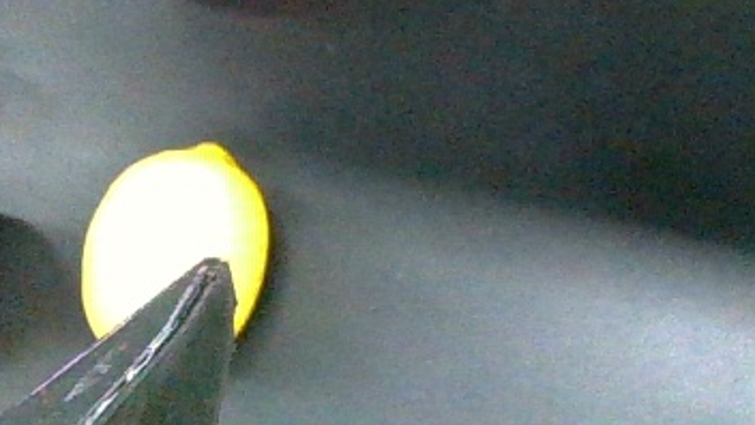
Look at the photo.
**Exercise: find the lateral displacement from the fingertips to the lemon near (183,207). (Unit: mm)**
left by 124

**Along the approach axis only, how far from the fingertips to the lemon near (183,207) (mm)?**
170

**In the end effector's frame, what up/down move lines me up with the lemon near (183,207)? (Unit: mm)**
down by 117

